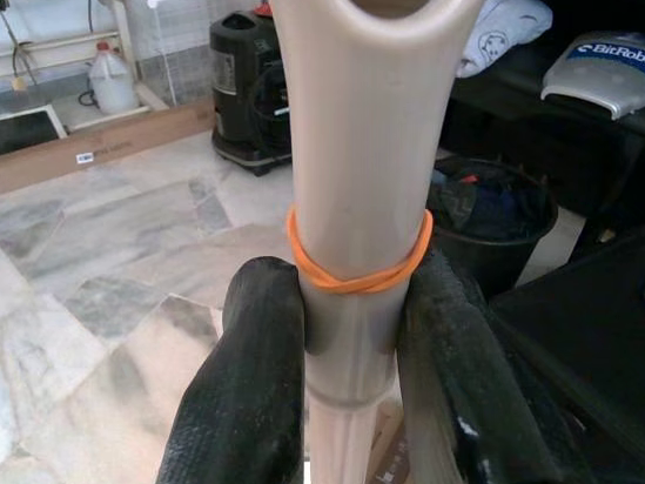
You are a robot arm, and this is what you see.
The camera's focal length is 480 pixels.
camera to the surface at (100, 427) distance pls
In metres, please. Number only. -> 0.92
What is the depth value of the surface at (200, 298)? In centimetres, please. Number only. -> 115
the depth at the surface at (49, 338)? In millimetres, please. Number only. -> 1064
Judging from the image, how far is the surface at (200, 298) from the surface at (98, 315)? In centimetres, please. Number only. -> 24
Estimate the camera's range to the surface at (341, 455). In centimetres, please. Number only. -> 13
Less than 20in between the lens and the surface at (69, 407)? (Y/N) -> N
